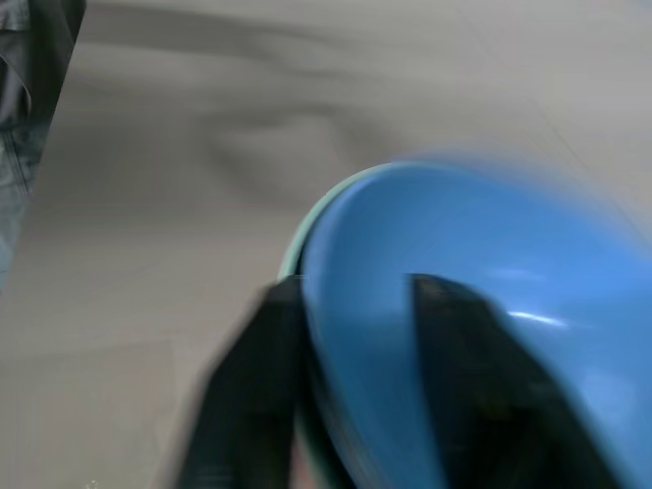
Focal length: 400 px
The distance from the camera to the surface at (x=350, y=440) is 78 millimeters.
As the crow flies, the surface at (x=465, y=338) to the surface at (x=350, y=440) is 30 millimeters.
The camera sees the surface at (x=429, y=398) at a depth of 76 millimeters.
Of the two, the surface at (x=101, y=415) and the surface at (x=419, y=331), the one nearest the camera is the surface at (x=419, y=331).
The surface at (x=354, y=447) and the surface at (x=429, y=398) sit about 17 millimeters from each other.
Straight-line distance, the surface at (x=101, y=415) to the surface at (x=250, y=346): 112 millimeters.
